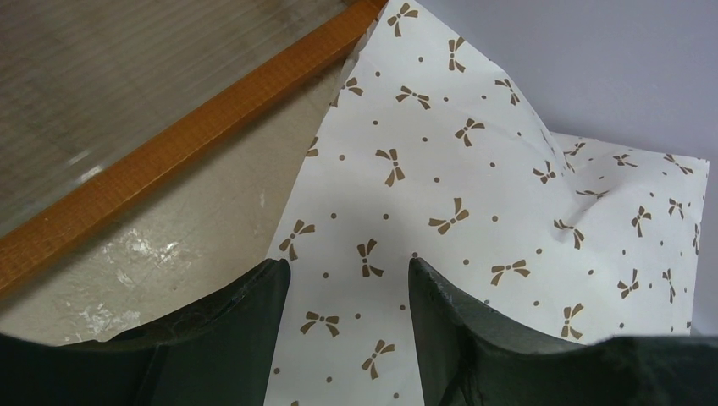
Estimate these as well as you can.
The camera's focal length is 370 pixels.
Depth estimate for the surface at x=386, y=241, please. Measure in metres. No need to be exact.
Close to 0.17 metres.

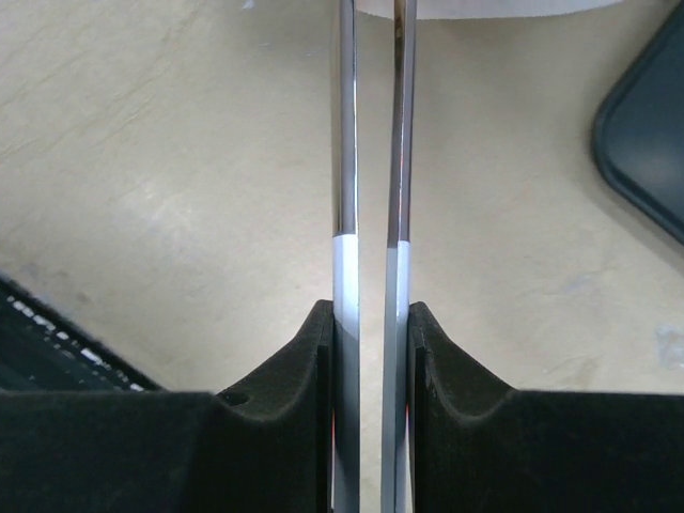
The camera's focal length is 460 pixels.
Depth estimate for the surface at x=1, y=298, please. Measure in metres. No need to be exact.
Close to 0.31 metres.

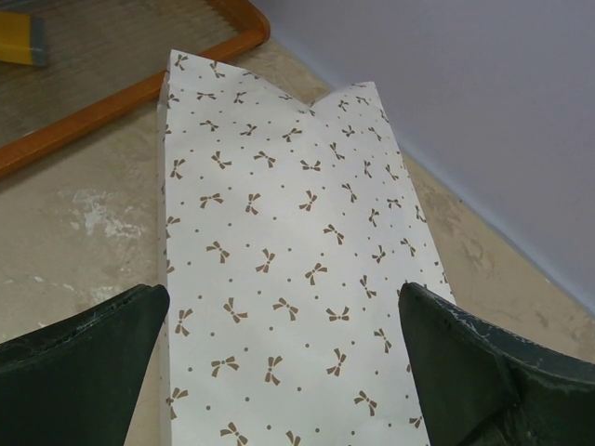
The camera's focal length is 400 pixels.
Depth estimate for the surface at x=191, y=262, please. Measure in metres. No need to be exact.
Close to 0.28 metres.

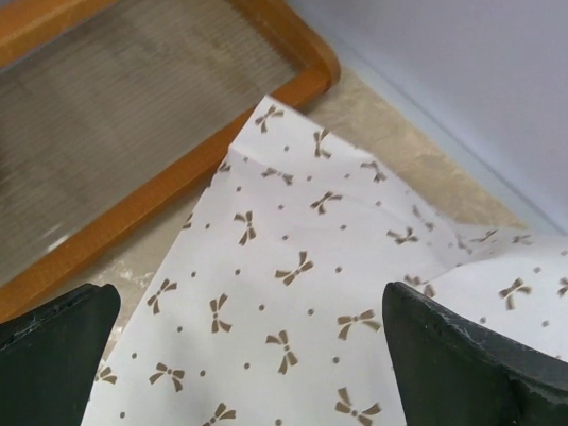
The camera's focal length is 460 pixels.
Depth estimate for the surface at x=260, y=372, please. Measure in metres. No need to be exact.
Close to 0.19 metres.

